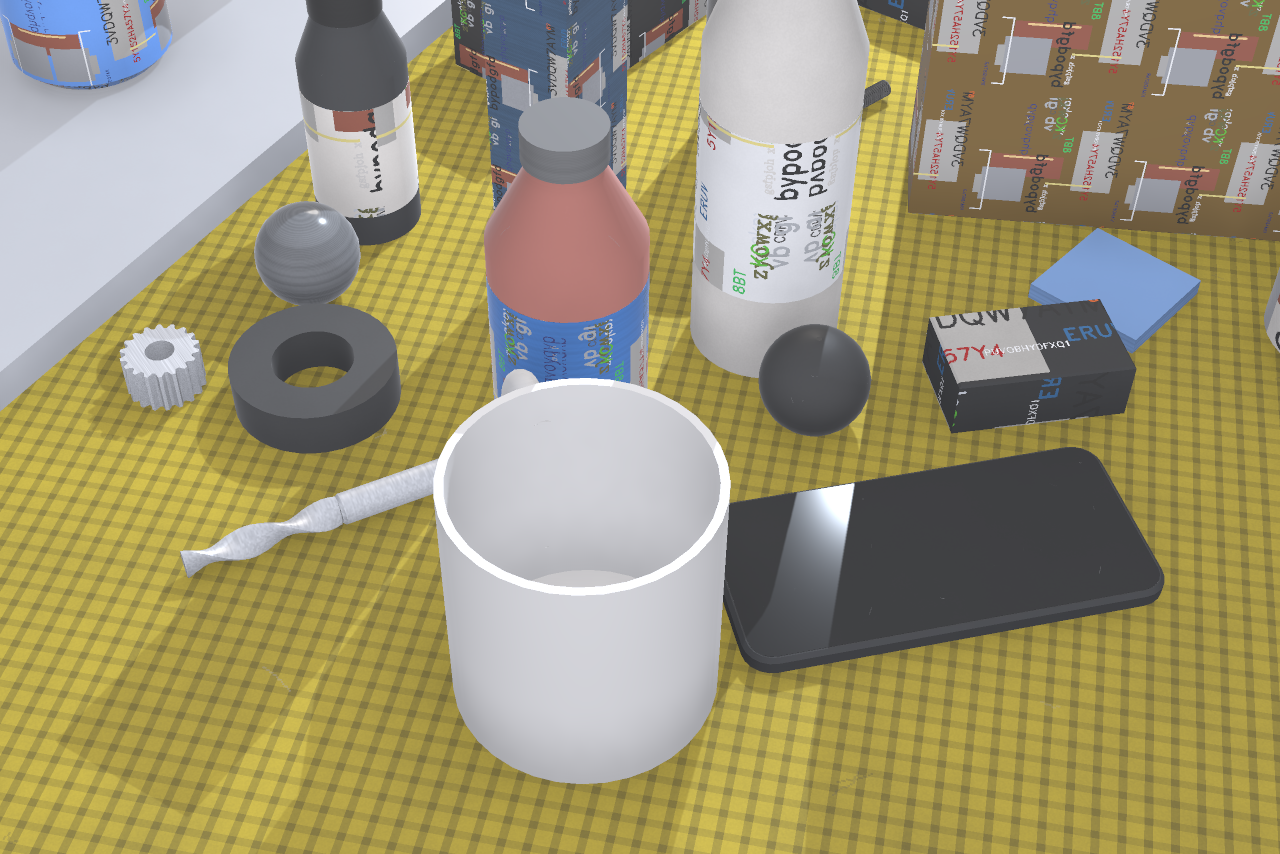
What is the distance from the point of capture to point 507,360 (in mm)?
640

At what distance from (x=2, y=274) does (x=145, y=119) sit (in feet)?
0.373

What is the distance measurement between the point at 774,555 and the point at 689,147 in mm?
255

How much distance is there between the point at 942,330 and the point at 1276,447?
13.6 centimetres

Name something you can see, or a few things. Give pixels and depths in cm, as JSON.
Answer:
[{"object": "mug", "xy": [578, 524], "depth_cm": 63.3}, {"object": "phone", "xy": [931, 559], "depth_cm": 65.1}]

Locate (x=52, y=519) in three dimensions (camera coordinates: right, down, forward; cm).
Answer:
(-21.6, 3.4, 67.1)

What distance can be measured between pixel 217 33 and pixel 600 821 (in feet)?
1.521

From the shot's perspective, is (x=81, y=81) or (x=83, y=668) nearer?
(x=83, y=668)

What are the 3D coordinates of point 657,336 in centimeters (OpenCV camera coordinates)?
(0.7, -3.7, 74.5)

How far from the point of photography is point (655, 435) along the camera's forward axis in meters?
0.593

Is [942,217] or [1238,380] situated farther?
[942,217]

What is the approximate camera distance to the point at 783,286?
0.693 meters

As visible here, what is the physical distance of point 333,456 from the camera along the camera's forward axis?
69.5cm

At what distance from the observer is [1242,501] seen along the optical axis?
2.242 ft

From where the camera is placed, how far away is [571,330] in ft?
2.026

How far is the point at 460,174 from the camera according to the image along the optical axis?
32.26 inches

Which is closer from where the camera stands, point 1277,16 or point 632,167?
point 1277,16

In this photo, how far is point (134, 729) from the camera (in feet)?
1.987
